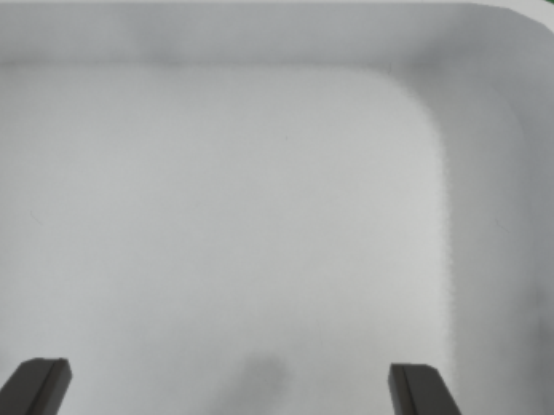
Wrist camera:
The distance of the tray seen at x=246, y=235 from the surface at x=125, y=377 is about 48 mm.
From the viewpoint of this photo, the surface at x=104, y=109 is 141 mm away.
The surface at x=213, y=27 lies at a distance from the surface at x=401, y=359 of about 95 mm.
